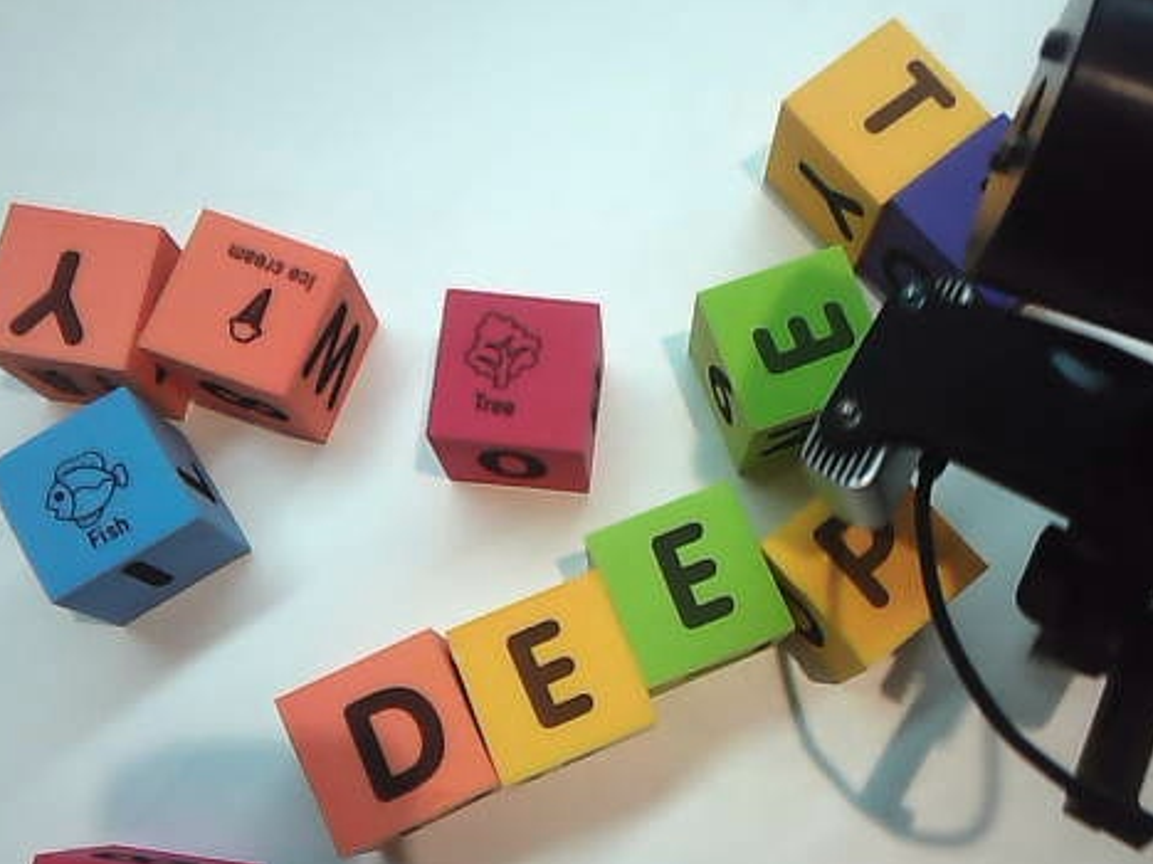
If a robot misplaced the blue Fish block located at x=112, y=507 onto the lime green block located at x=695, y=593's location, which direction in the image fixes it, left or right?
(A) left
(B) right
A
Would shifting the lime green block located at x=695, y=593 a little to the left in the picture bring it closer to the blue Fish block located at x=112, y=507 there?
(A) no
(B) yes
B
